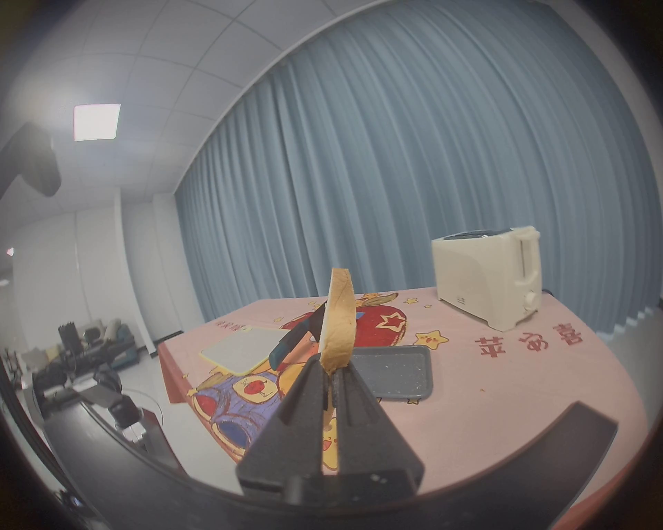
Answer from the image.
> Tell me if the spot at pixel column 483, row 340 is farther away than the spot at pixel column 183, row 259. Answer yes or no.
No.
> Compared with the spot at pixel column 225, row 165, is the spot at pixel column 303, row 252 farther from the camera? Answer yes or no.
No.
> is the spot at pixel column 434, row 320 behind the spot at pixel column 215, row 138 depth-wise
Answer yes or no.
No.
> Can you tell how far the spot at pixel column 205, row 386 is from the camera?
0.26 m.
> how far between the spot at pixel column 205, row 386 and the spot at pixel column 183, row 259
3.58 m.
